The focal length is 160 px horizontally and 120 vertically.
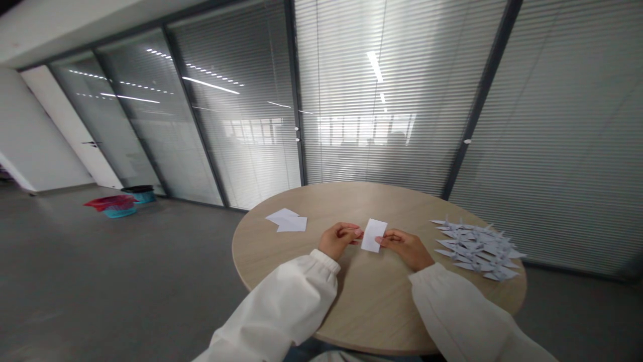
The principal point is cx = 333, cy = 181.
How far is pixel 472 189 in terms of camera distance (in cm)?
104.2

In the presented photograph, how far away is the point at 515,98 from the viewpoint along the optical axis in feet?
2.794

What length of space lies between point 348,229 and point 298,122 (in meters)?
1.156

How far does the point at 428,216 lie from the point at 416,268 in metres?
0.352

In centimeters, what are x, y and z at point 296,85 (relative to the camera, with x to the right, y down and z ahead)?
(-25.7, -88.6, 111.8)

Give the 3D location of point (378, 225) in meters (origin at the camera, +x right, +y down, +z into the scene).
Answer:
(0.102, 0.129, 0.357)

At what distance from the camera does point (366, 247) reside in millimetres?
350

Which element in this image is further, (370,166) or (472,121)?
(370,166)

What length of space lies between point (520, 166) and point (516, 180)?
114 millimetres

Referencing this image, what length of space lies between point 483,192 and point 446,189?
202 mm

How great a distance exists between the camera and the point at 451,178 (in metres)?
1.068

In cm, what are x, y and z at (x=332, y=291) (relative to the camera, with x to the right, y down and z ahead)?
(0.0, 24.7, 27.1)

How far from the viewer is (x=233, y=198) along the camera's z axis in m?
2.174

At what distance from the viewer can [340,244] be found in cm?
32.9

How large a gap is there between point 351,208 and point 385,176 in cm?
157.7

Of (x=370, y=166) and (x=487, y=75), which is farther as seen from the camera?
(x=370, y=166)

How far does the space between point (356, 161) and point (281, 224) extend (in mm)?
2449

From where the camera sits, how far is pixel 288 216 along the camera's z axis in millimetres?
569

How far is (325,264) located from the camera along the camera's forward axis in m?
0.284

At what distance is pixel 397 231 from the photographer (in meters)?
0.354
